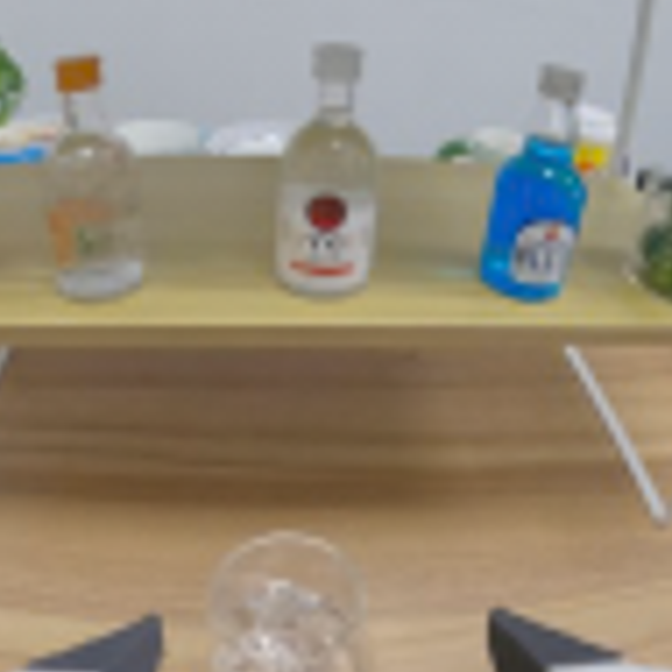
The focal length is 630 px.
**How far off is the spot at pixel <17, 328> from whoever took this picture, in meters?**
about 0.226m

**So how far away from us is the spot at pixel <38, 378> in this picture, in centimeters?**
about 43.8cm

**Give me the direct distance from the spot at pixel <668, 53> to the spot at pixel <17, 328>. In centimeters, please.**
about 244.1cm

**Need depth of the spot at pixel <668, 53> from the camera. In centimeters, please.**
about 191.8cm

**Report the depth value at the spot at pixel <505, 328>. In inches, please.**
about 9.7in

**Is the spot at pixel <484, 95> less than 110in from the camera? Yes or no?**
yes

